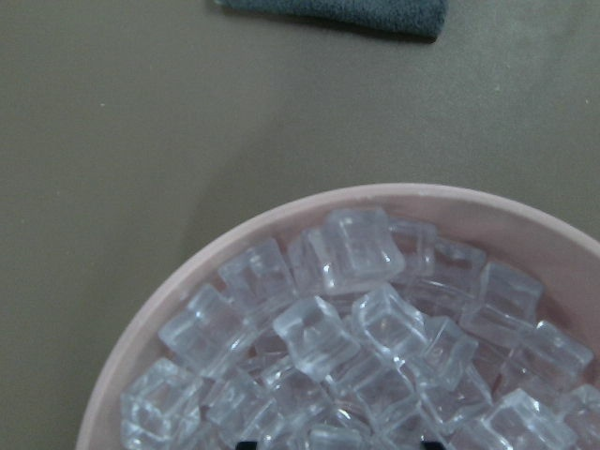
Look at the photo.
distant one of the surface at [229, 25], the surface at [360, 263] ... The surface at [229, 25].
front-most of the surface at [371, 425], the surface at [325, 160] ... The surface at [371, 425].
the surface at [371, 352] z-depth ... 16.3 cm.
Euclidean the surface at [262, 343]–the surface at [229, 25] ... 17.0 cm.
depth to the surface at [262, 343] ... 16.2 cm.
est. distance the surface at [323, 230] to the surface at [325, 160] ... 9.6 cm.
